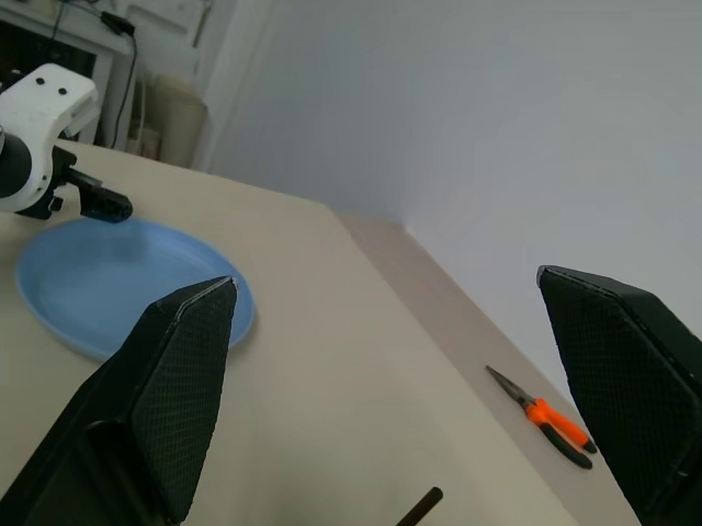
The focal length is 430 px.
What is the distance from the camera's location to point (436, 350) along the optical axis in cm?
55.6

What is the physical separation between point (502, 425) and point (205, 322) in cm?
48.5

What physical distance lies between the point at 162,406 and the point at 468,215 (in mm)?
743

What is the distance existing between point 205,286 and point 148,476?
0.037 m

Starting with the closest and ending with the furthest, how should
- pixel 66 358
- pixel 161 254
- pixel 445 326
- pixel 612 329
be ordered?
pixel 612 329, pixel 66 358, pixel 161 254, pixel 445 326

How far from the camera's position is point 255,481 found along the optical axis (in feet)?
0.947

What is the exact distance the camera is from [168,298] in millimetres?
78

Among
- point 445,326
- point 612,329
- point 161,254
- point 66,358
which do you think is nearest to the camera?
point 612,329

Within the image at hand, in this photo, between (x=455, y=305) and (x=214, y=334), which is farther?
(x=455, y=305)

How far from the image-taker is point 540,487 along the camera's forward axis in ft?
1.393

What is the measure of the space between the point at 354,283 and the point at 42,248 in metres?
0.368

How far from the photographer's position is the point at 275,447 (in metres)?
0.319

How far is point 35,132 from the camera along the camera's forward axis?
291mm

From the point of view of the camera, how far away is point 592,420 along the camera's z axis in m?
0.081

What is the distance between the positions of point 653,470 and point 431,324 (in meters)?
0.556

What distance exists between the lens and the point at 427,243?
819 millimetres

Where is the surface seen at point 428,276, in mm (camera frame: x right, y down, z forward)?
(144, 25, 752)

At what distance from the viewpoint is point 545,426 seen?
1.691 feet

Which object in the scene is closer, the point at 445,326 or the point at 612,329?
the point at 612,329

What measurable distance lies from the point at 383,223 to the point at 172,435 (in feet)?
2.697

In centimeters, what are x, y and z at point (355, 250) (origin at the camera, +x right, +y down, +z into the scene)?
(1.7, -2.0, 71.0)

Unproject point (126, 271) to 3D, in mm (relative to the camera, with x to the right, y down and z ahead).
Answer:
(-199, 8, 392)

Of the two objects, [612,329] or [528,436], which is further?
[528,436]
